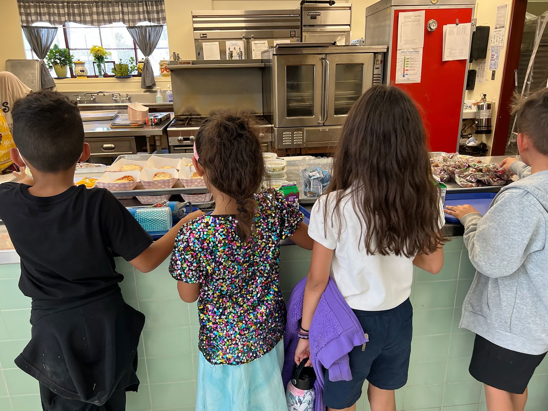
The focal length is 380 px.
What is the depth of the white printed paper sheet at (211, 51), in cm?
449.6
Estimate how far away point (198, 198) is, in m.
1.355
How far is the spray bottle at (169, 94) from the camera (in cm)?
581.6
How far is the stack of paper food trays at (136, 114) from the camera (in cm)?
332.6
